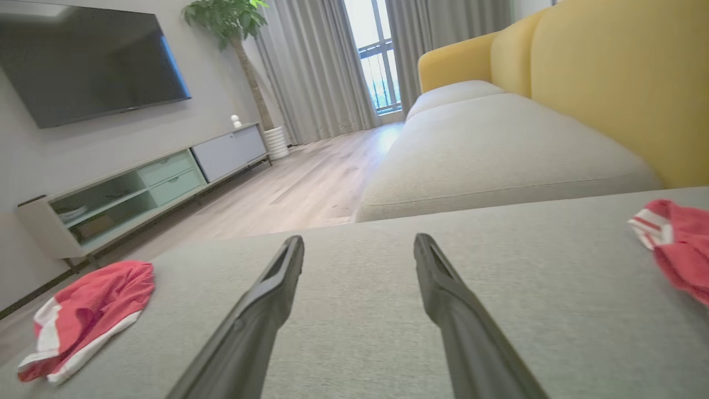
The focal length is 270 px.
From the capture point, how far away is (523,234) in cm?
28.8

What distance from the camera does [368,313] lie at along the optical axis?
24.1cm

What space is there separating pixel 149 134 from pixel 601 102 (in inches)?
109.83

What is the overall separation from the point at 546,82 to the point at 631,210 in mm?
1021

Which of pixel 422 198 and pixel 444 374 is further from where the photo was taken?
pixel 422 198

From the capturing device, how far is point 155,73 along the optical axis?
7.214ft

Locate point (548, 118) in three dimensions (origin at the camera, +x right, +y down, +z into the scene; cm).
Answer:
(51.8, -27.7, 71.7)

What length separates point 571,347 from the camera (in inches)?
6.70

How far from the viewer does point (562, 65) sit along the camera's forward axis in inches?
33.95

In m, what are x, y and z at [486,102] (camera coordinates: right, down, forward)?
(0.543, -0.494, 1.118)

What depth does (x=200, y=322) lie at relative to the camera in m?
0.298

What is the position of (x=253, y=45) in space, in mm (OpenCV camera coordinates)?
(-1288, -2234, 3403)

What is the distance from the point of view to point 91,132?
5.965 ft

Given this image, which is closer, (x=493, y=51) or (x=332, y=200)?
(x=332, y=200)

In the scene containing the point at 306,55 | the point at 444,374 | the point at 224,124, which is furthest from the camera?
the point at 306,55

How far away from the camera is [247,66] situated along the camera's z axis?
9.916ft

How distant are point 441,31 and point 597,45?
9.375 feet

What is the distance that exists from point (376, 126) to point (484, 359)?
12.456 feet

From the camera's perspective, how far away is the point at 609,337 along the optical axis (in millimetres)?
169

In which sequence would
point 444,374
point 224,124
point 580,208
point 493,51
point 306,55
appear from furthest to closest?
1. point 306,55
2. point 224,124
3. point 493,51
4. point 580,208
5. point 444,374

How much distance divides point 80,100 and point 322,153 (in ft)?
6.358

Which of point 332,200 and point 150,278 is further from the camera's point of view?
point 332,200

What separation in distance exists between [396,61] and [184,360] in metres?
3.644
